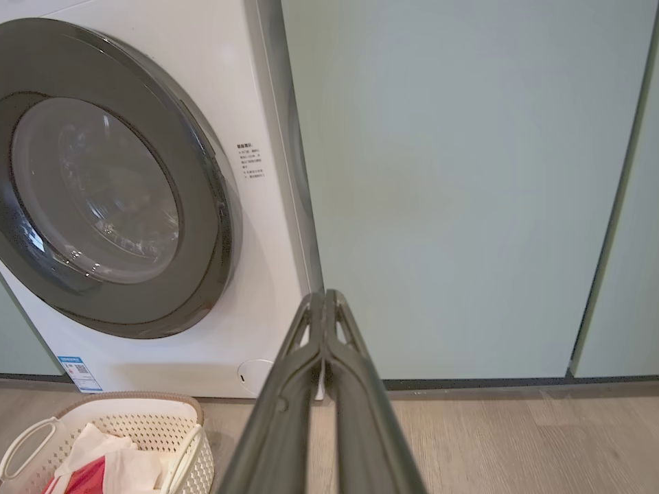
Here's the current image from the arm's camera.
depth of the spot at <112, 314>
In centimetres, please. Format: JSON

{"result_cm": 57.7}

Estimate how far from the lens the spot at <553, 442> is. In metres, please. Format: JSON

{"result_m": 0.568}

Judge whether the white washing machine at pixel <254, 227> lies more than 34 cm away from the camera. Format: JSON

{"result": true}

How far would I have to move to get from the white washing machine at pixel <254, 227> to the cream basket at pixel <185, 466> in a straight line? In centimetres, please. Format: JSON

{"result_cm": 35.1}

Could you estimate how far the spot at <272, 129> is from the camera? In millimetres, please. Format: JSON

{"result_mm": 439}

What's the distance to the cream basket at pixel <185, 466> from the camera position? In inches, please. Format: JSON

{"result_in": 17.8}

